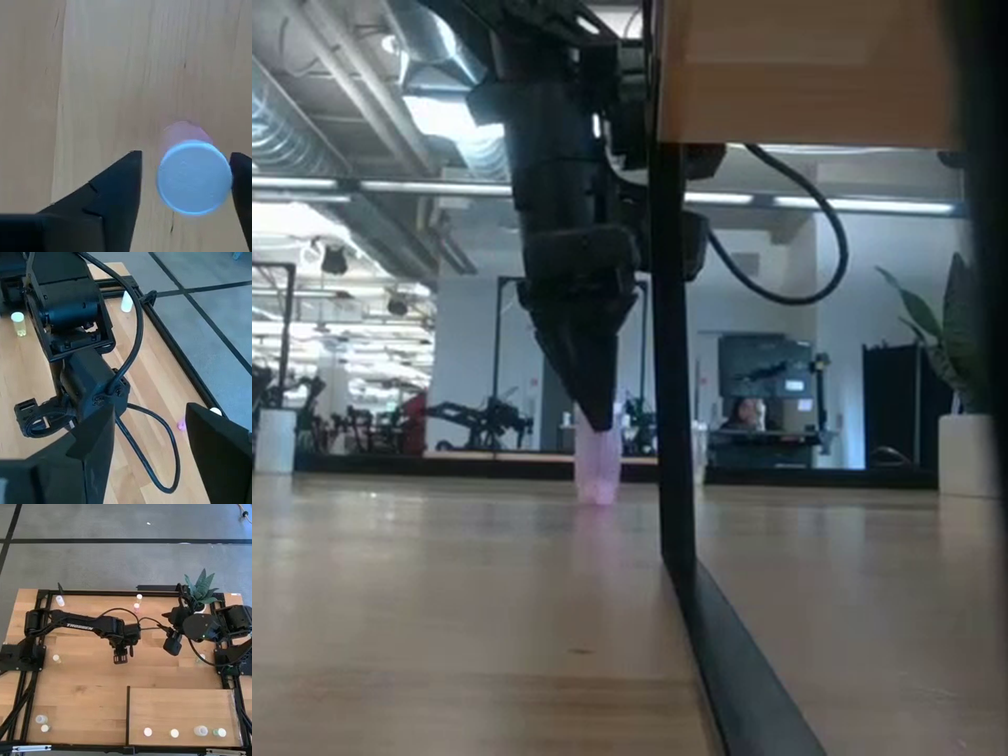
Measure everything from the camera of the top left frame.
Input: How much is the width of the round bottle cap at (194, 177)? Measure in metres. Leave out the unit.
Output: 0.027
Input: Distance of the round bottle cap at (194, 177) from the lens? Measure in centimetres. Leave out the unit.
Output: 9.4
